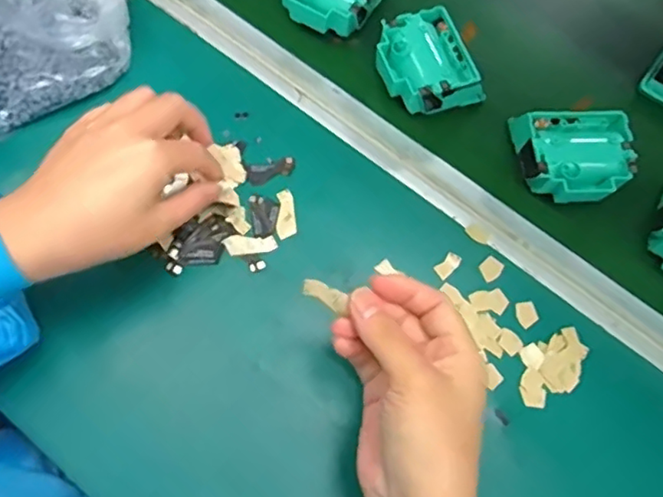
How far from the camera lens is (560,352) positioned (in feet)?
1.404

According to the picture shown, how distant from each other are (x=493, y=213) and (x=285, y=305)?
170 mm

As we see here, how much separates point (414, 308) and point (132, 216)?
17.5 cm

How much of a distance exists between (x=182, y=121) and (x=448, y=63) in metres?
0.211

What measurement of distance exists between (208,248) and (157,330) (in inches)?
2.64

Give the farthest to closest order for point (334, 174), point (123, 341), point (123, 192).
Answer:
point (334, 174) > point (123, 341) > point (123, 192)

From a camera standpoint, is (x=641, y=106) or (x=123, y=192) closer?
(x=123, y=192)

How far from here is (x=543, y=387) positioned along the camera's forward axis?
0.421m

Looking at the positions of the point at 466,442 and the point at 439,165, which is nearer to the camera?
the point at 466,442

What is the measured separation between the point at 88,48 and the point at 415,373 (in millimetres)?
343

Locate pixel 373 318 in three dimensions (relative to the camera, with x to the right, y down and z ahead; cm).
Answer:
(2.3, 3.8, 33.5)

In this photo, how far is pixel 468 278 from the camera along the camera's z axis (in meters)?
0.442

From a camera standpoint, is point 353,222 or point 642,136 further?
point 642,136

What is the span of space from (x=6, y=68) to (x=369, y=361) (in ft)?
1.152

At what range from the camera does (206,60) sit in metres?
0.487

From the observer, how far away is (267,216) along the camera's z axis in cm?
44.5

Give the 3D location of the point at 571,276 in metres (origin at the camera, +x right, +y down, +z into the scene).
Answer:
(0.173, 0.020, 0.446)

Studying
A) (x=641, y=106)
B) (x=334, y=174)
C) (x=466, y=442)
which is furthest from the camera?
(x=641, y=106)

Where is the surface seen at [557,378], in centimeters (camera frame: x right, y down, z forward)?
(15.3, 8.8, 42.3)

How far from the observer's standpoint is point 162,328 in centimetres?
42.1

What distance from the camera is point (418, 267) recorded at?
17.49 inches

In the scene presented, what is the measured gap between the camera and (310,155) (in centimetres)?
46.2

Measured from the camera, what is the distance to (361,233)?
0.448 meters
